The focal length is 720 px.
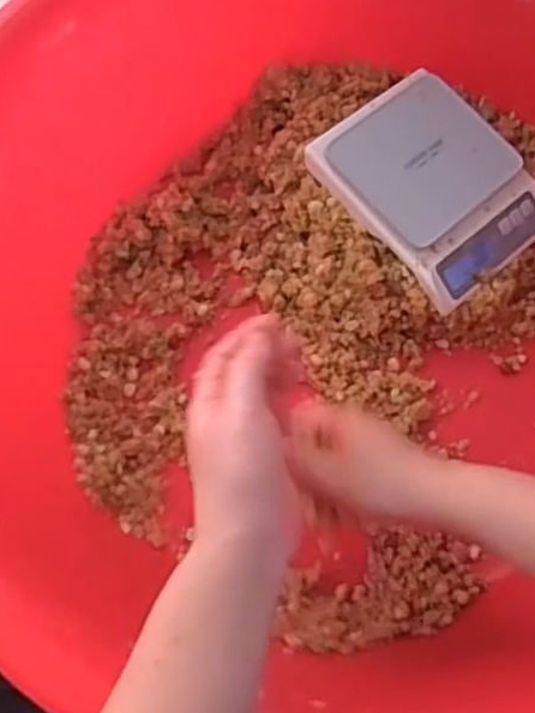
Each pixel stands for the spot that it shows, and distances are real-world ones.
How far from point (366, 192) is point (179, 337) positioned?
20.3cm

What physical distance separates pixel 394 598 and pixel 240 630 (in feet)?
0.754

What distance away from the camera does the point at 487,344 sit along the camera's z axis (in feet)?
2.095

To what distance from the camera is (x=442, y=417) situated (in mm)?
623

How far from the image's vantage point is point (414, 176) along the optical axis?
597mm

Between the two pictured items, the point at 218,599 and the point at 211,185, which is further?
the point at 211,185

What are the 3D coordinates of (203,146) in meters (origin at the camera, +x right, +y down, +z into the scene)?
(-0.061, -0.203, 0.684)

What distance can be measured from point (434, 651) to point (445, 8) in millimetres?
514

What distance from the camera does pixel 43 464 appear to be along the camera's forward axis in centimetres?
54.6

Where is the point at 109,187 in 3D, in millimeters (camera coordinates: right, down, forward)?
(-140, -153, 647)

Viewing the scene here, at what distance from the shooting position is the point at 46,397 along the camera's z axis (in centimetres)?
58.7

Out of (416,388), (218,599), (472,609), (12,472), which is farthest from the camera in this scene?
(416,388)

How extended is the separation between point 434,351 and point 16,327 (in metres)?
0.348

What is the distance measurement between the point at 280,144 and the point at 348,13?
131 millimetres

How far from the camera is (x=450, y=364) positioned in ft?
2.082

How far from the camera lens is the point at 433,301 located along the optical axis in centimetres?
59.6

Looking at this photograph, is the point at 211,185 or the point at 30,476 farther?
the point at 211,185

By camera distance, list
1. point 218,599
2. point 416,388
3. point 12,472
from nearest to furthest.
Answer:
point 218,599
point 12,472
point 416,388

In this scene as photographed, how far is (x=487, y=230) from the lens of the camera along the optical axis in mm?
610

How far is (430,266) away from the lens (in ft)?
1.930

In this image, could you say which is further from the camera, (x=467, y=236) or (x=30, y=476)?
(x=467, y=236)

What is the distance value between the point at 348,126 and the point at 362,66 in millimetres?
103

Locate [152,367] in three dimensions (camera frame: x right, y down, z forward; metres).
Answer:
(-0.097, 0.007, 0.629)
